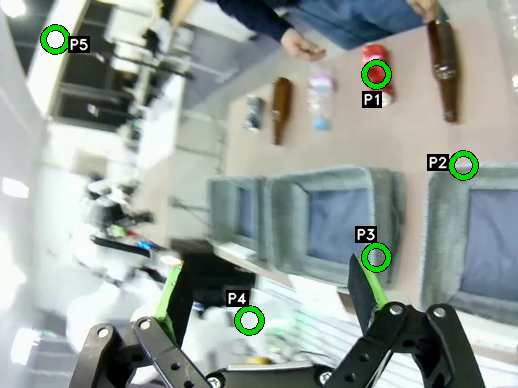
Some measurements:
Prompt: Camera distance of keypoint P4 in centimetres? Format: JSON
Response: {"answer_cm": 90.3}

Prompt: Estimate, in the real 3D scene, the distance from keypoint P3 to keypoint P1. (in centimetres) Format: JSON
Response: {"answer_cm": 35.4}

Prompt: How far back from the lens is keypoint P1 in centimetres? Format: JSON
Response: {"answer_cm": 51.9}

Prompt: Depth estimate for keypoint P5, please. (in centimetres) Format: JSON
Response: {"answer_cm": 332.3}

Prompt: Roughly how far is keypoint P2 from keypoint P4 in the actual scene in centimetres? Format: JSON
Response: {"answer_cm": 78.9}

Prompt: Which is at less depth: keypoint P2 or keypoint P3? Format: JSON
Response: {"answer": "keypoint P2"}

